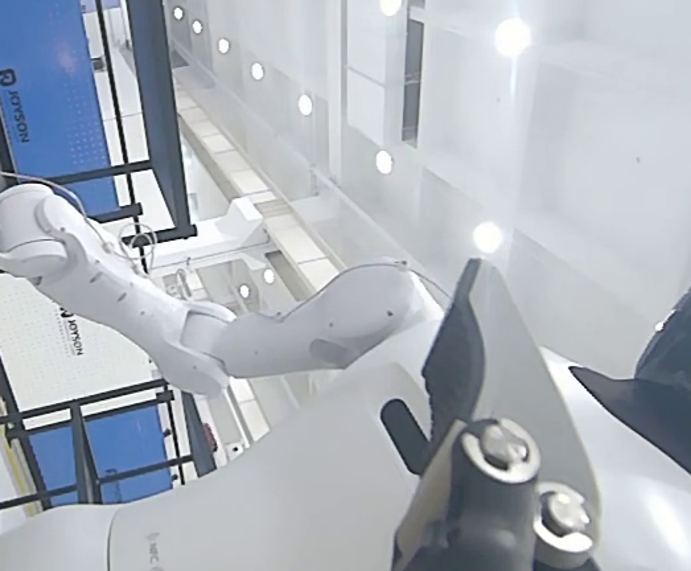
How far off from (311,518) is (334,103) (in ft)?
24.197

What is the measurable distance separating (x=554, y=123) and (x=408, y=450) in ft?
18.137

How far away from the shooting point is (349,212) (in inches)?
301.83

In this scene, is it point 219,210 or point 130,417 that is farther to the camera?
point 219,210

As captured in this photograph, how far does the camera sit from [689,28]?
4.720 meters

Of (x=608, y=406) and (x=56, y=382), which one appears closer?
(x=608, y=406)

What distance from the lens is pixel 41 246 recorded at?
26.21 inches

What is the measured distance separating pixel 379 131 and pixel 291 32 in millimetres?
1852

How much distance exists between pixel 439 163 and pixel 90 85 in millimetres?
4379

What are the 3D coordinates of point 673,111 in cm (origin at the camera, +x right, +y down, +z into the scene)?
(215.8, -117.7, 485.8)

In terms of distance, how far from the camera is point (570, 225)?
574.9 centimetres

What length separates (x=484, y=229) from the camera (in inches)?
250.45

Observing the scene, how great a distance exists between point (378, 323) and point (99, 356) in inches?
123.91

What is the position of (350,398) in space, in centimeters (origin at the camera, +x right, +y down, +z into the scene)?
(0.3, 9.6, 57.0)

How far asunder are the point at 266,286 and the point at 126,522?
7.215m

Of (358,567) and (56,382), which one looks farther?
(56,382)

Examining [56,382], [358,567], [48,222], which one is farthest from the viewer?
[56,382]

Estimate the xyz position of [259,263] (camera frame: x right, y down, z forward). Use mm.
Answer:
(-1014, -257, 7767)

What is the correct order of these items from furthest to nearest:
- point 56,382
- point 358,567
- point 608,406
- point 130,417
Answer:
point 56,382 > point 130,417 > point 608,406 > point 358,567

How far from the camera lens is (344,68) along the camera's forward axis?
729.5 cm

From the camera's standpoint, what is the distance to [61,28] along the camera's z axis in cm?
259.4

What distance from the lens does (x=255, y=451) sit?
23.19 inches

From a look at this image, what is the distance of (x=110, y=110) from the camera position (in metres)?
3.037
